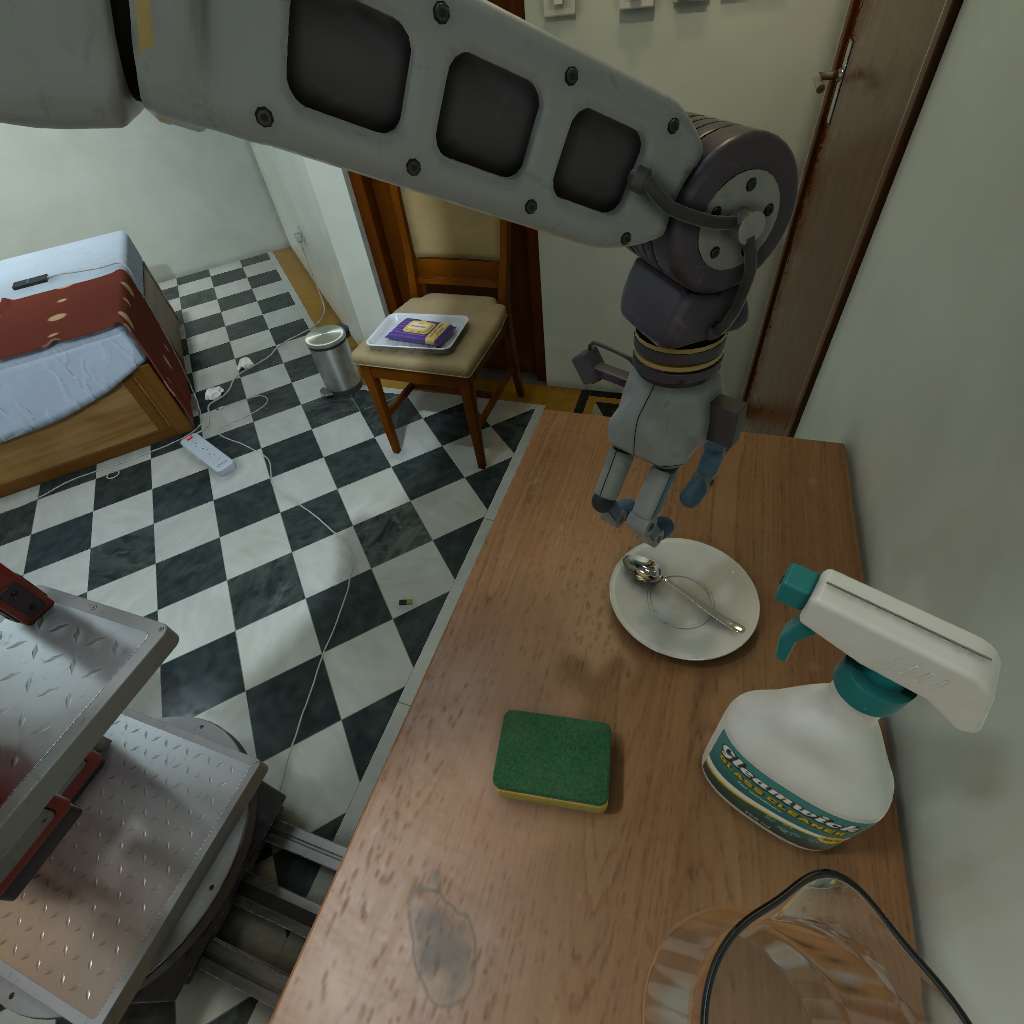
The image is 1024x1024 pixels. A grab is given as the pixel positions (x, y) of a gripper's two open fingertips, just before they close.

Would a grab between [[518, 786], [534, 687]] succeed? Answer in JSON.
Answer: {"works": false, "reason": "finger_hits_object"}

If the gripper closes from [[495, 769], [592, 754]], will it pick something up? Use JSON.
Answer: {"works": false, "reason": "finger_hits_object"}

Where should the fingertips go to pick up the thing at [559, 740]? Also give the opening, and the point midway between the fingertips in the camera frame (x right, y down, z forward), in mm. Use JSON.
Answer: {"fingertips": [[547, 819], [559, 713]], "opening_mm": 87, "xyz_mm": [36, 220, 450]}

